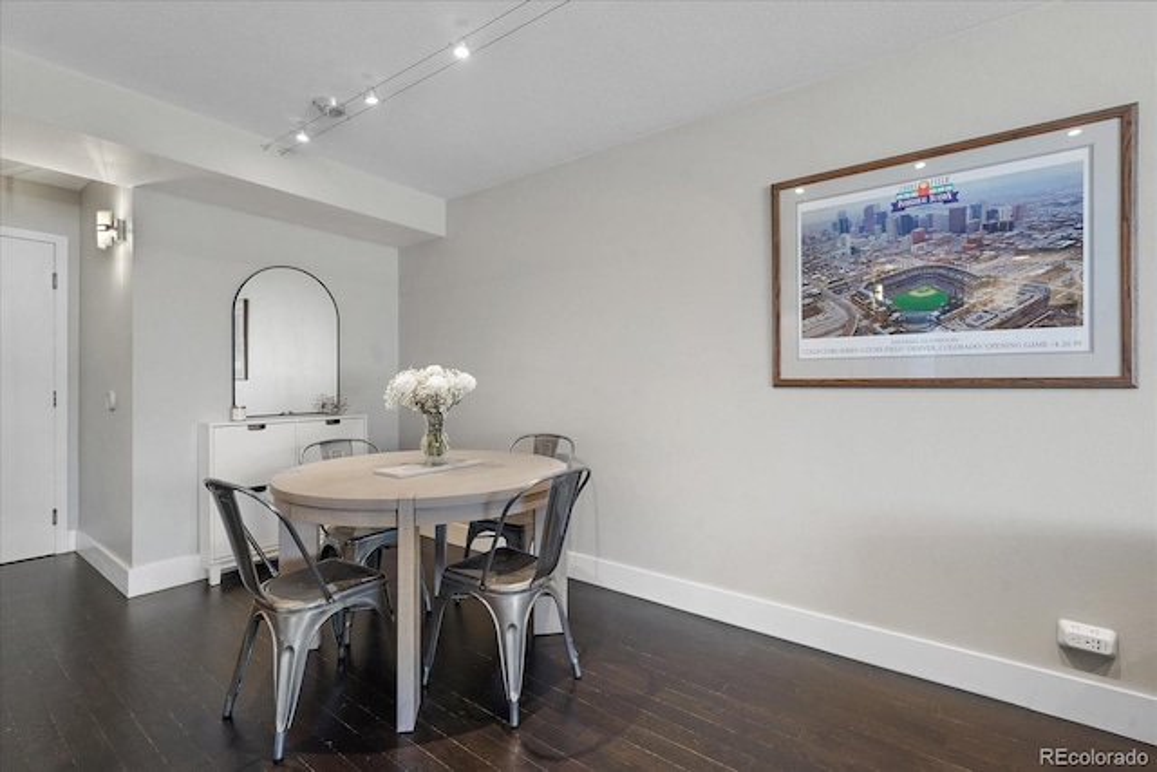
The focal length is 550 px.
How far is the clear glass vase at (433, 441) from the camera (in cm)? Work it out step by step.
Edges: (435, 411), (435, 465)
Physical span ≈ 25.6 cm
Span in pixels = 465 - 411 = 54 px
Depth = focal length × physical span / span in pixels = 550 × 25.6 / 54 = 260.7 cm
